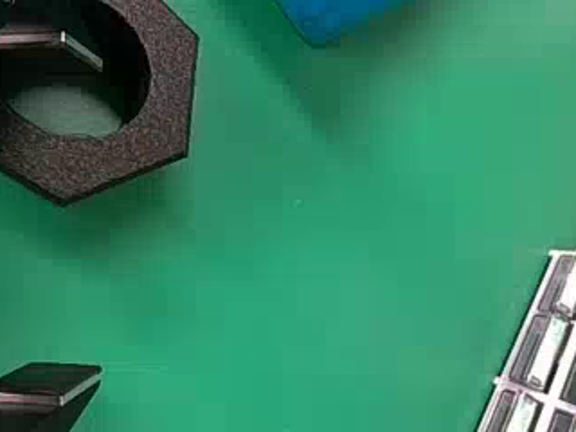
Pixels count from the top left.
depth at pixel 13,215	0.164m.
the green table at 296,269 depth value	0.244m.
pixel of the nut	166,94
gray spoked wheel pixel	Not found.
